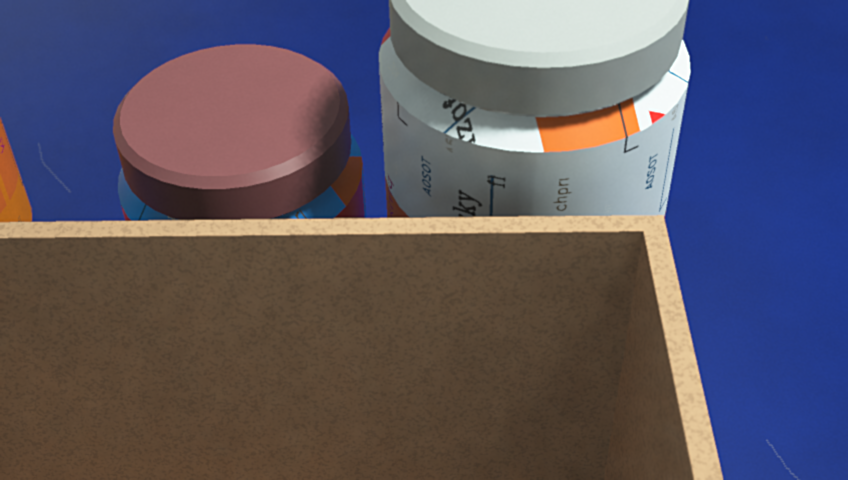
Prompt: How far is pixel column 668, row 74 from where the picture was taken? Tell me briefly.
Response: 23.3 centimeters, roughly.

Prompt: Depth-wise, pixel column 836, row 246 or pixel column 462, row 468: which comes first? Tell me briefly.
Response: Pixel column 462, row 468 is in front.

Prompt: Pixel column 205, row 174 — depth? Tell me briefly.
Response: That's 25.3 centimeters.

Prompt: Estimate the true distance between pixel column 444, row 5 and pixel column 462, row 468. Tell me briefly.
Response: approx 10.9 centimeters

Prompt: Tell me the distance from the viewpoint to pixel column 311, row 273. Tell me briefly.
Response: Approximately 22.2 centimeters.

Prompt: Has pixel column 444, row 5 got more than 40 centimeters of space between it and the camera? (yes/no)
Response: no

Prompt: Pixel column 240, row 251 — depth? Tell me briefly.
Response: Roughly 21.8 centimeters.

